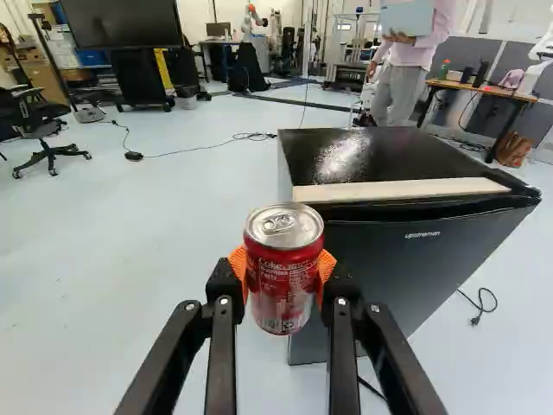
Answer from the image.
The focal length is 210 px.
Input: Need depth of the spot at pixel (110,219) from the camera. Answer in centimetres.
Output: 146.8 centimetres.
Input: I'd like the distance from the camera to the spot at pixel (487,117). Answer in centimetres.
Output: 254.3 centimetres.
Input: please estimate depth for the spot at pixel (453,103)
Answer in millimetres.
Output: 2694 millimetres.
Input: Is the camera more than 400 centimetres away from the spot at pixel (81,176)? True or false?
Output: False.
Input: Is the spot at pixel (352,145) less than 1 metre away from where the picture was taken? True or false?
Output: True.
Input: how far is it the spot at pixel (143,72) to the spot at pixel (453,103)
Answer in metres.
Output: 4.633 metres.
